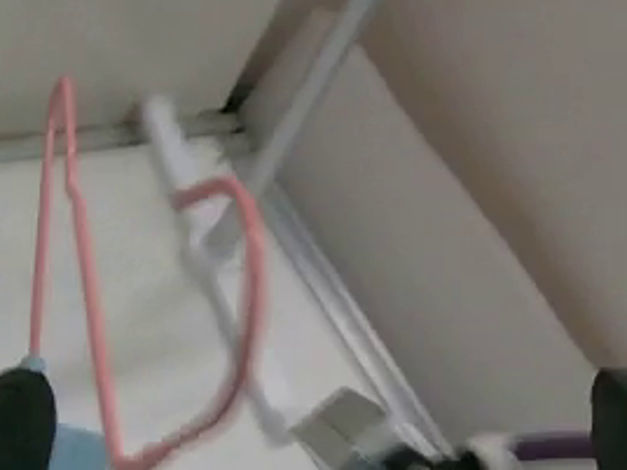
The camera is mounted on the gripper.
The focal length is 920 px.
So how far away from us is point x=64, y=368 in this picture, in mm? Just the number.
723

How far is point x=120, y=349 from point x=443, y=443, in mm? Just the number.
337

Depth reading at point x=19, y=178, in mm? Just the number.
817

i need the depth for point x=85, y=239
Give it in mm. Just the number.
779

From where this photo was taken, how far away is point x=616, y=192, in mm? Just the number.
817

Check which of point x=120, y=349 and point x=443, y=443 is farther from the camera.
point x=443, y=443

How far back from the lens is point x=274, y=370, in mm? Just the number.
801

